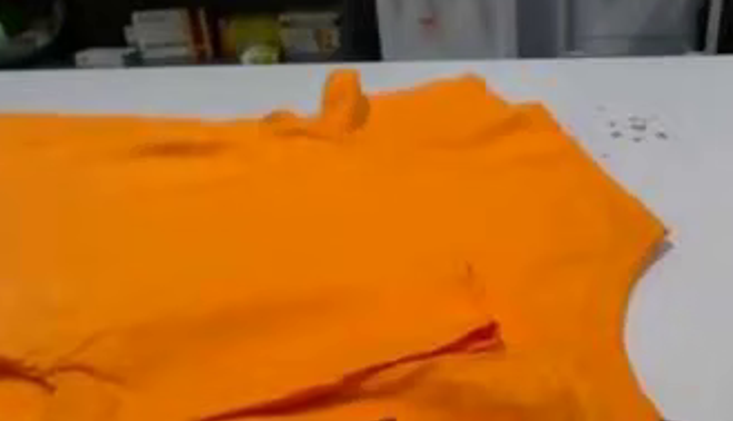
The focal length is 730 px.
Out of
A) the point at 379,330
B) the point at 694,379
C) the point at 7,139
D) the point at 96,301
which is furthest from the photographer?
the point at 7,139

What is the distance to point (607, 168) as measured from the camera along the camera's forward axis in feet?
1.340

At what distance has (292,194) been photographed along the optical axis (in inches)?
16.56

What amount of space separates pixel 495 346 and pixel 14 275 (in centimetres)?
23.8

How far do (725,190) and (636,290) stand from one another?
113 millimetres

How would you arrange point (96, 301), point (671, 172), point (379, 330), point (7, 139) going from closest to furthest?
1. point (379, 330)
2. point (96, 301)
3. point (671, 172)
4. point (7, 139)

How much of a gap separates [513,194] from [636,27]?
1663 mm

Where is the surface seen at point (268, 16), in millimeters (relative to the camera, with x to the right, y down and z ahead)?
(-234, -483, 1946)

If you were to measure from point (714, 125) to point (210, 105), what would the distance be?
36.2 centimetres

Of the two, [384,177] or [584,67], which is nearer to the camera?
[384,177]

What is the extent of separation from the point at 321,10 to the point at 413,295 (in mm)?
1708

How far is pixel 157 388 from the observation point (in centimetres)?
28.6

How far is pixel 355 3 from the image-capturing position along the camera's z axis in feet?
5.918

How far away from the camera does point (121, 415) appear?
10.77 inches

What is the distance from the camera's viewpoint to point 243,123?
51.7 cm

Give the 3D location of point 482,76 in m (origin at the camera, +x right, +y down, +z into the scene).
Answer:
(0.093, -0.105, 0.577)

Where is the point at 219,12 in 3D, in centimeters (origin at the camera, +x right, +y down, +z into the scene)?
(-36.5, -50.6, 201.3)

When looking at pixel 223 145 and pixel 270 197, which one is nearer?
pixel 270 197

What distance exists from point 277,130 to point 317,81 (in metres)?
0.119

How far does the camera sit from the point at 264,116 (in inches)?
20.69

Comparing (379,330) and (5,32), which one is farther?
(5,32)

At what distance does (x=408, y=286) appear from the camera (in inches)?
12.63

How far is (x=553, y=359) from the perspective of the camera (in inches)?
10.11
